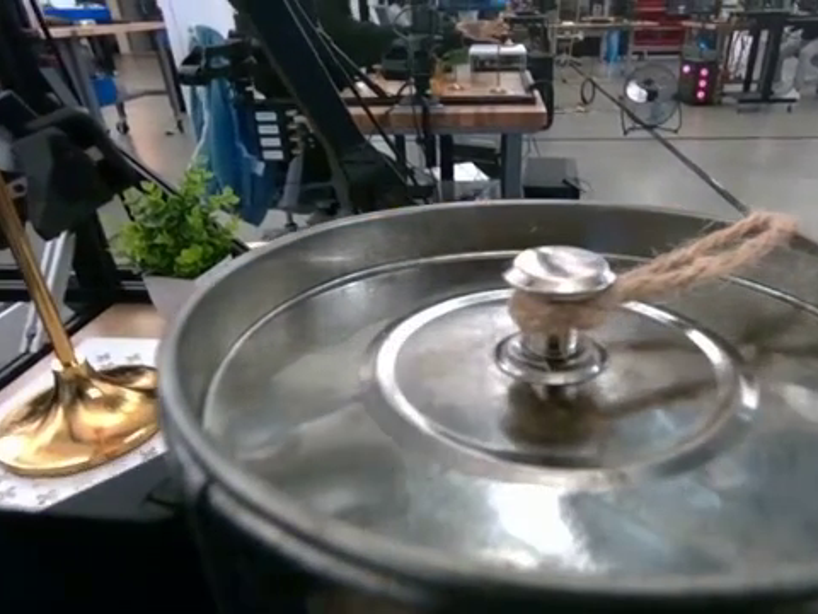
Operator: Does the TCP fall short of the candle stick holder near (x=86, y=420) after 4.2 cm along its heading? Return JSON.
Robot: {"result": true}
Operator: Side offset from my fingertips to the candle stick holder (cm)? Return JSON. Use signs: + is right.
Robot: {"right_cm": -16.3}
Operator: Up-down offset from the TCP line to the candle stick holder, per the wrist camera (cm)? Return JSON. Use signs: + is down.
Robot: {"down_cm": 6.3}
